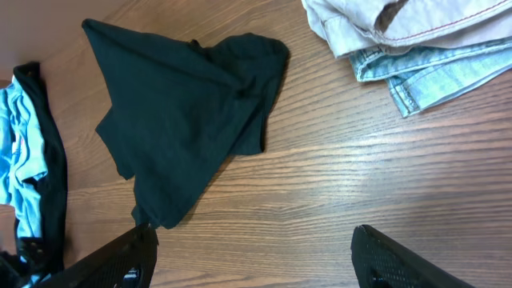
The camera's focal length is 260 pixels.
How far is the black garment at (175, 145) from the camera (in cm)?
41.0
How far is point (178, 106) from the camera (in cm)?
41.0
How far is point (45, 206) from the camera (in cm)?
61.6
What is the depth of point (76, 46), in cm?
64.2
